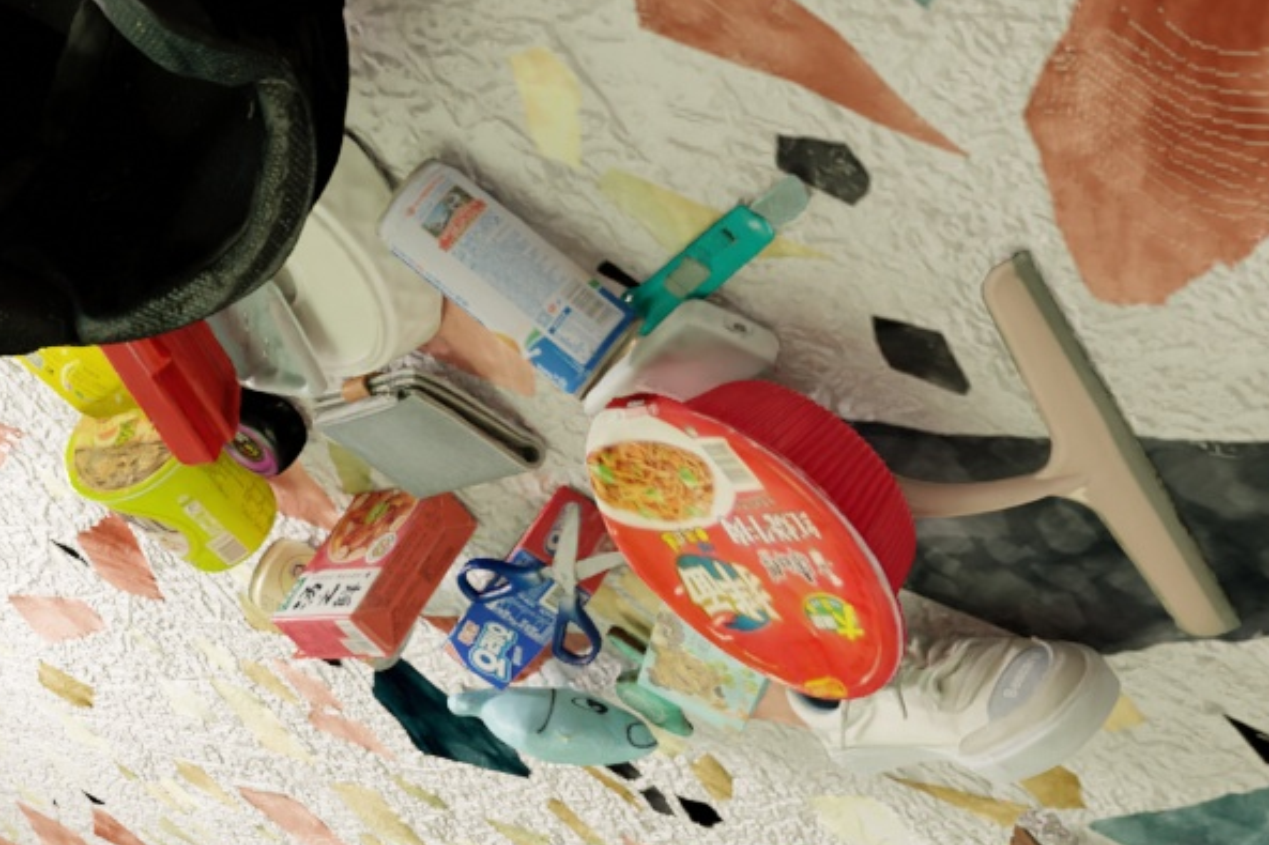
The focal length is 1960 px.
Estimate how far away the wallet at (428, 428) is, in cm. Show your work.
Edge pixels: (315, 410), (544, 455)
Actual span ≈ 14.1 cm
Span in the image = sqrt((544 - 315)^2 + (455 - 410)^2) = 233 px
Distance from the camera = focal length * actual span / span in the image = 1960 * 14.1 / 233 = 118.6 cm
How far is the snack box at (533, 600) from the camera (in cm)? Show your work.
Edge pixels: (467, 668), (619, 553)
Actual span ≈ 12.3 cm
Span in the image = sqrt((619 - 467)^2 + (668 - 553)^2) = 191 px
Distance from the camera = focal length * actual span / span in the image = 1960 * 12.3 / 191 = 126.2 cm
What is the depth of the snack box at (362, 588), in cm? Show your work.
Edge pixels: (435, 495), (325, 659)
Actual span ≈ 13.1 cm
Span in the image = sqrt((435 - 325)^2 + (659 - 495)^2) = 197 px
Distance from the camera = focal length * actual span / span in the image = 1960 * 13.1 / 197 = 130.3 cm
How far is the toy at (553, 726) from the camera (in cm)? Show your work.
Edge pixels: (452, 711), (656, 733)
Actual span ≈ 14.2 cm
Span in the image = sqrt((656 - 452)^2 + (733 - 711)^2) = 205 px
Distance from the camera = focal length * actual span / span in the image = 1960 * 14.2 / 205 = 135.8 cm
